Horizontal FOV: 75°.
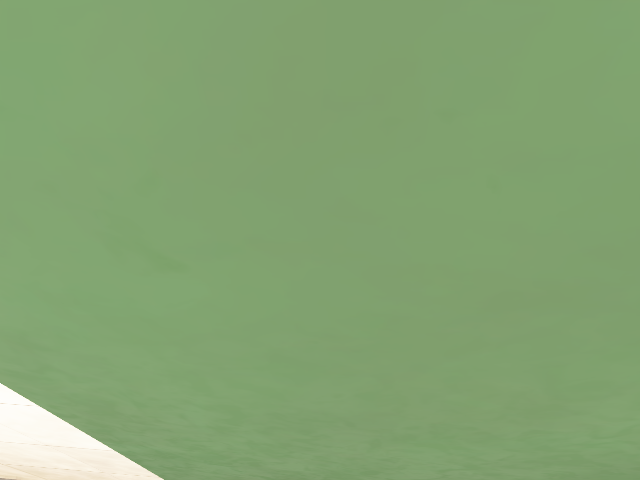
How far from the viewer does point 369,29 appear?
0.100 metres

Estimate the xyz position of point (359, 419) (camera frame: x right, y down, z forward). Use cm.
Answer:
(3.3, 14.8, 34.3)

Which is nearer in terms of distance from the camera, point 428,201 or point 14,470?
point 428,201

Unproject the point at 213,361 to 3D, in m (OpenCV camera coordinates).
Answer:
(-0.069, 0.079, 0.270)

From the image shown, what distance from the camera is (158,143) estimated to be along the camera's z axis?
0.132 metres

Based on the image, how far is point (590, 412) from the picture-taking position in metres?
0.290

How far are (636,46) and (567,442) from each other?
1.169ft

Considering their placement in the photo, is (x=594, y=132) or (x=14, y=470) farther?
(x=14, y=470)

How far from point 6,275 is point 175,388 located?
15.5 centimetres

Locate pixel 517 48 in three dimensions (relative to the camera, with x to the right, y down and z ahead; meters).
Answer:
(0.048, -0.046, 0.101)

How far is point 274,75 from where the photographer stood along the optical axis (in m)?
0.111

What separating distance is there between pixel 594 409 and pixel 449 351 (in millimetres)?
138

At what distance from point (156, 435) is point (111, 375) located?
0.175 m

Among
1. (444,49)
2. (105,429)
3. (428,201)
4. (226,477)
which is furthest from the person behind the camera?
(226,477)

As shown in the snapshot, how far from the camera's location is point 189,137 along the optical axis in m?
0.129

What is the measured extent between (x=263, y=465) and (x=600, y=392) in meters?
0.407

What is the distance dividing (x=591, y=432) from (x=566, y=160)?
297 millimetres

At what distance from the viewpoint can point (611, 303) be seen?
0.600 ft

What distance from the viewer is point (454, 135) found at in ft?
0.399

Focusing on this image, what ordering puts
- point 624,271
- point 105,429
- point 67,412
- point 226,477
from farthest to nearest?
1. point 226,477
2. point 105,429
3. point 67,412
4. point 624,271

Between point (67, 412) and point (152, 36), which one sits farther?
point (67, 412)

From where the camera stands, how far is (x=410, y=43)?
0.102 m

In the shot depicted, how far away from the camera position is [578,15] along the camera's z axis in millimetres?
94
